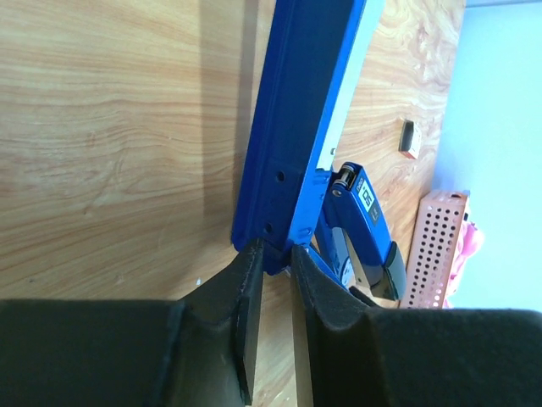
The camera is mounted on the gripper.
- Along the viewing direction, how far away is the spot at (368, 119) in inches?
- 11.8 in
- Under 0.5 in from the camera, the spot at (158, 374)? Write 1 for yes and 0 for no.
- 0
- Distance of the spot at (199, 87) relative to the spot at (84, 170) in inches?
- 2.1 in
